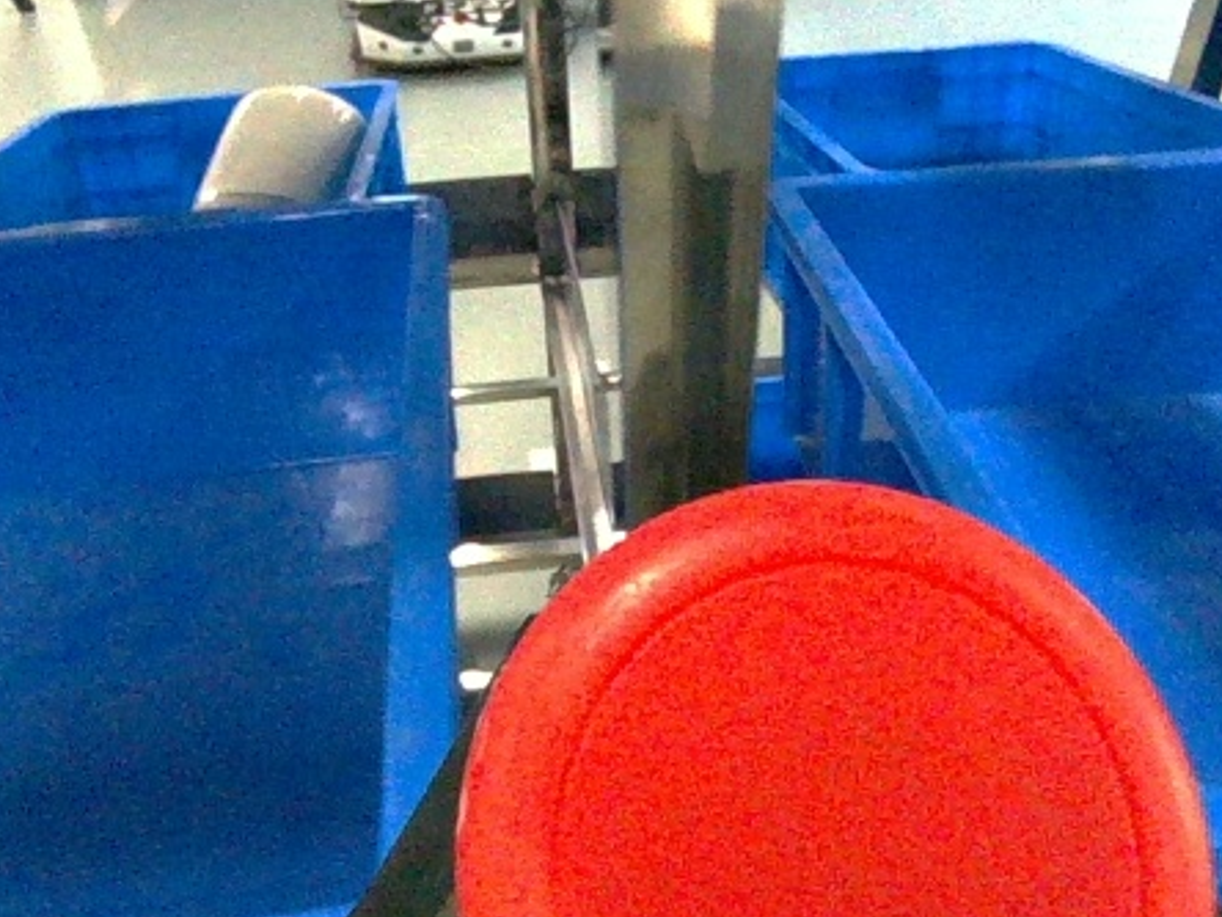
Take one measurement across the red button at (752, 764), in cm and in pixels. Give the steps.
True size ≈ 4.1 cm
Opposite edges: (466, 764), (1190, 764)
Size in pixels = 1190 − 466 = 724 px
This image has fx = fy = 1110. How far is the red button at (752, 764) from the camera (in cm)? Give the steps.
Depth = focal length × true size / size in pixels = 1110 × 4.1 / 724 = 6.3 cm
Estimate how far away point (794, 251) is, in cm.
59.7
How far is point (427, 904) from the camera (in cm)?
6.6
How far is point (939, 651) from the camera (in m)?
0.06
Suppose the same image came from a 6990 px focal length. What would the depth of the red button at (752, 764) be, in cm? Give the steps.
Depth = focal length × true size / size in pixels = 6990 × 4.1 / 724 = 39.6 cm
